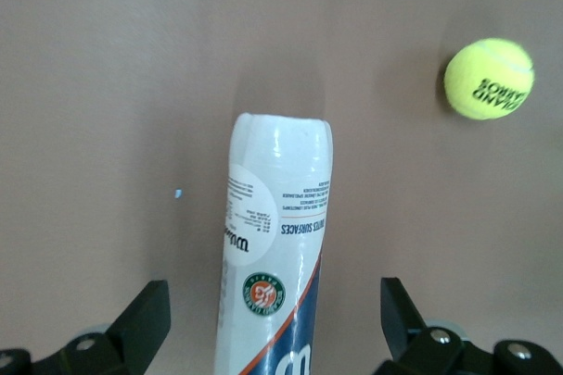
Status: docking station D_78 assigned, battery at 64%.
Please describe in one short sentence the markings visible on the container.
The container bears printed text, a round green and orange emblem, and a blue area with an orange edge.

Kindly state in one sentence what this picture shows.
The picture shows a white cylindrical container and a yellow-green tennis ball on a plain brownish-grey surface, with two dark gripper fingers at the lower edge.

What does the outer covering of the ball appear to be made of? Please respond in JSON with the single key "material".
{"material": "felt"}

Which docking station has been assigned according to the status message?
Docking station D_78

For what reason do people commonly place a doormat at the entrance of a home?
People place a doormat at the entrance so that dirt and moisture can be wiped from shoes before entering.

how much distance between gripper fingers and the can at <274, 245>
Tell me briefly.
It's 7.1 centimetres.

